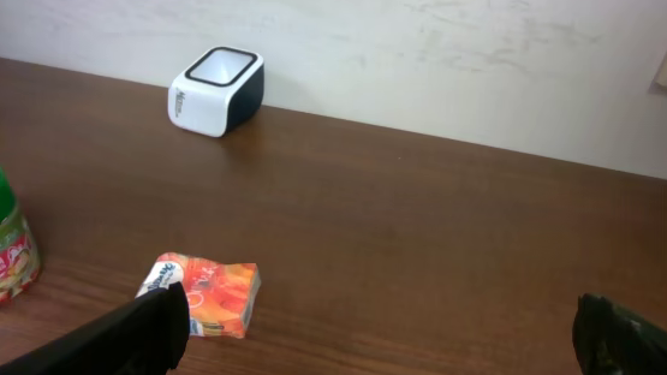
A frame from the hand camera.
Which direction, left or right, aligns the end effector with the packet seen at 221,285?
left
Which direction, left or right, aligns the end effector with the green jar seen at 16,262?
left
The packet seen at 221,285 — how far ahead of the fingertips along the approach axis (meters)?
0.144
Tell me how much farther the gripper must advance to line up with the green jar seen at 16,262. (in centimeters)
14.3
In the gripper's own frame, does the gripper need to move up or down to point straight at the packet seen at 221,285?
down
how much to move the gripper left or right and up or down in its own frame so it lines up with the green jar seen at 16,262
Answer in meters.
0.246 to the left and 0.098 down
